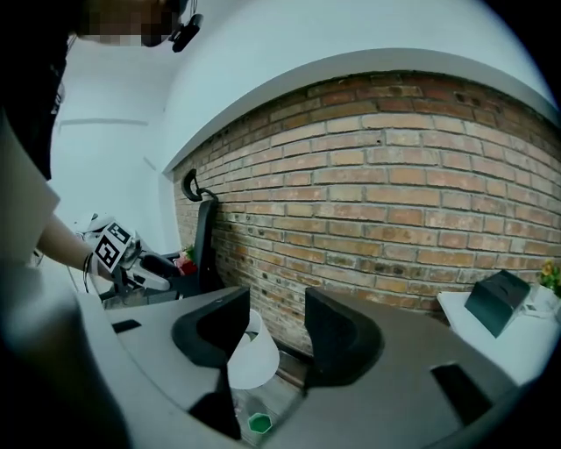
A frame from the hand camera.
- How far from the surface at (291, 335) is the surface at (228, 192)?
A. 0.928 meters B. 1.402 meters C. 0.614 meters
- A. 0.928 meters
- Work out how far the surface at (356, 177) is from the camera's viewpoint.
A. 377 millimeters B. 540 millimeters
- A. 377 millimeters
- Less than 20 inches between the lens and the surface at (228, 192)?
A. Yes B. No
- B. No
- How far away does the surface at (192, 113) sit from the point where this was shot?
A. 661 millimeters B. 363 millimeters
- A. 661 millimeters
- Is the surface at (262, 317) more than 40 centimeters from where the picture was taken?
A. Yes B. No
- A. Yes
